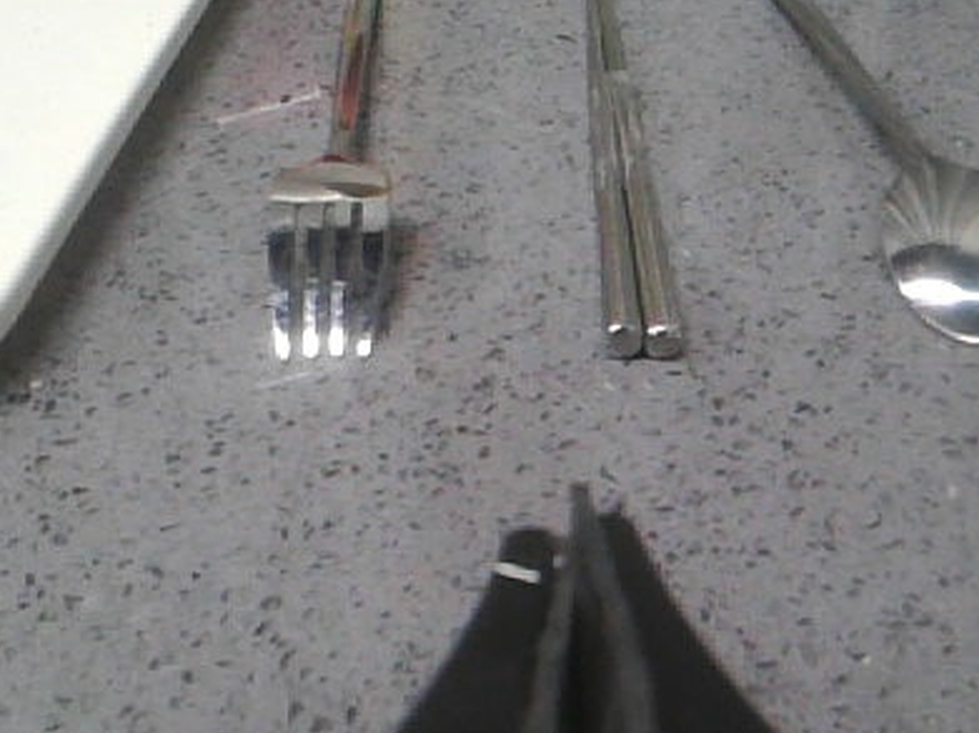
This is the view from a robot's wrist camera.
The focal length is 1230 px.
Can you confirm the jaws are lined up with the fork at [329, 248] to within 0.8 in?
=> no
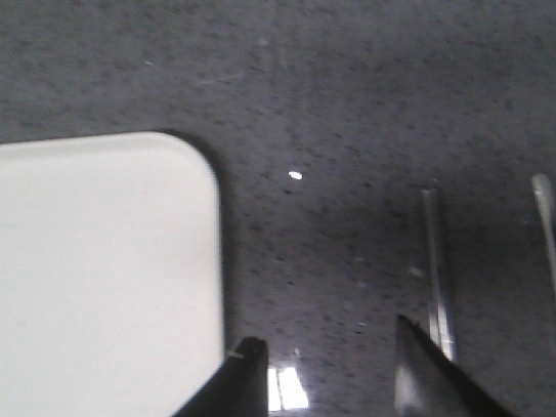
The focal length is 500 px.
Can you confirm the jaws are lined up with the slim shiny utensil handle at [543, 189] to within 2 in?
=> no
